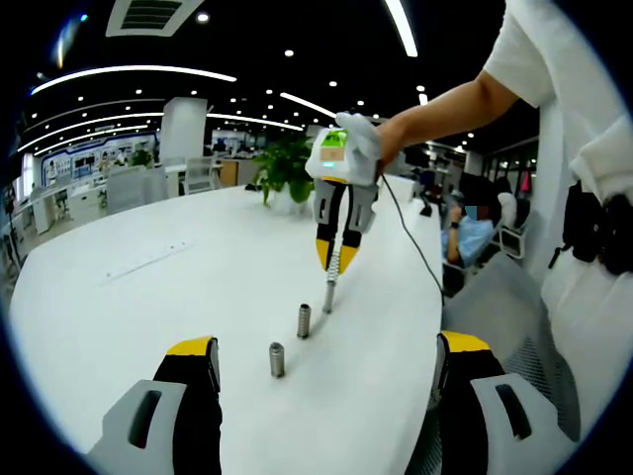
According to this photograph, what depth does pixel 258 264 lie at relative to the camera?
445 millimetres

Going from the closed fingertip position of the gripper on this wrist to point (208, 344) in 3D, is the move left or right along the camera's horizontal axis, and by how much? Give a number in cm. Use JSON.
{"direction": "left", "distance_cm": 6.2}

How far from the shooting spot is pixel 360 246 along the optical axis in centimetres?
60.1

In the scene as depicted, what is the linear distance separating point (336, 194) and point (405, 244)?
460 millimetres

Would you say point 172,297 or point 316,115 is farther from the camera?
point 316,115

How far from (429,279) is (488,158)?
624.4 cm

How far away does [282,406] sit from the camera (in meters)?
0.175

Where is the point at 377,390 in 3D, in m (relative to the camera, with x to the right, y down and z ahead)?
(0.064, 0.184, 0.205)

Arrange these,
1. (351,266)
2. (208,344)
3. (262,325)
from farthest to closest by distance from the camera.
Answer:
(351,266)
(262,325)
(208,344)

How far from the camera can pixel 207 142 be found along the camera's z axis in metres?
4.936

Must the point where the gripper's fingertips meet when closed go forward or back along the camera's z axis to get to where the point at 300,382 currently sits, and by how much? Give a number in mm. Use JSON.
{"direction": "forward", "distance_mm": 94}

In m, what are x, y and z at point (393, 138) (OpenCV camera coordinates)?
(0.096, -0.145, 0.260)

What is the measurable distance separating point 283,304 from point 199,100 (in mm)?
6406

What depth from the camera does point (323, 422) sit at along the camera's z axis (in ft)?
0.535

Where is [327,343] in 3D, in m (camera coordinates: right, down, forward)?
(0.004, 0.146, 0.274)

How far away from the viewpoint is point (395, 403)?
18.6 cm

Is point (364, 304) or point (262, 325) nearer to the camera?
point (262, 325)

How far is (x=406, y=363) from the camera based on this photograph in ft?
0.804

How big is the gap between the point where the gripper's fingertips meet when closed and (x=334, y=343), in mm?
183

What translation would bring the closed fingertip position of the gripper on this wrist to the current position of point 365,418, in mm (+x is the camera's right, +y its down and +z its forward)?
(42, 139, 53)

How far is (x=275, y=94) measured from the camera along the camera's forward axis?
4.512 metres

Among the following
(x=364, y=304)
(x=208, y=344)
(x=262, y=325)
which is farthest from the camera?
(x=364, y=304)

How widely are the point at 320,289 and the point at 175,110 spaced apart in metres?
6.097

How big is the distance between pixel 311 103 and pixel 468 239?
569.8 centimetres

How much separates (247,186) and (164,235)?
0.738m

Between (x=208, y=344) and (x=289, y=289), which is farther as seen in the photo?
(x=289, y=289)

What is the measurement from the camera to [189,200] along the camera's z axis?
86.8 cm
